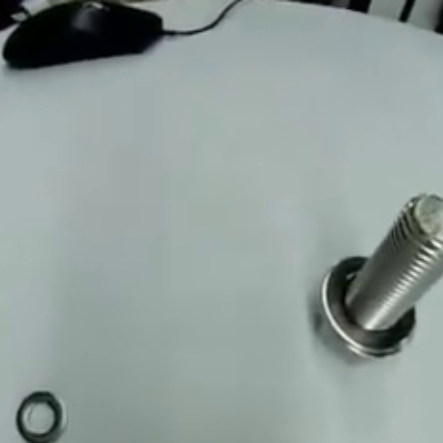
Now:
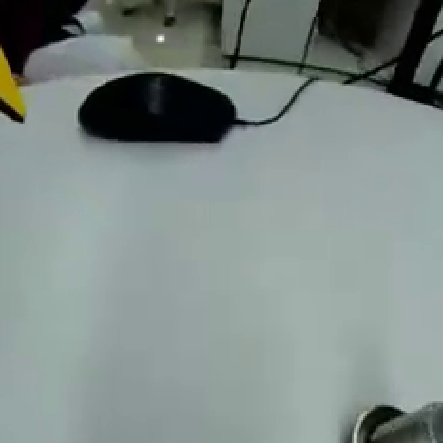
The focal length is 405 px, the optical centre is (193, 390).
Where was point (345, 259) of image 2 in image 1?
[292, 131]
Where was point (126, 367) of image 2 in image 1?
[35, 262]
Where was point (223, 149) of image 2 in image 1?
[153, 58]
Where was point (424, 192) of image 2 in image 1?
[379, 79]
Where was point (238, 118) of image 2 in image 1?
[166, 30]
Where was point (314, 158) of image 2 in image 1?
[251, 54]
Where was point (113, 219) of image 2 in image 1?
[31, 130]
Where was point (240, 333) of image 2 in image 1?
[169, 208]
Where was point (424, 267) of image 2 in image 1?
[389, 138]
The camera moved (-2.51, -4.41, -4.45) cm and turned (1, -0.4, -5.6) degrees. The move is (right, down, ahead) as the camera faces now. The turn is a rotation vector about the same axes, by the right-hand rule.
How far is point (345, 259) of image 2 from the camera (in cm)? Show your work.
Same point in image 1: (292, 131)
Lens distortion: too large to triangulate
Depth ≈ 21.2 cm
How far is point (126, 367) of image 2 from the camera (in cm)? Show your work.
Same point in image 1: (35, 262)
Lens distortion: too large to triangulate
Depth ≈ 19.6 cm
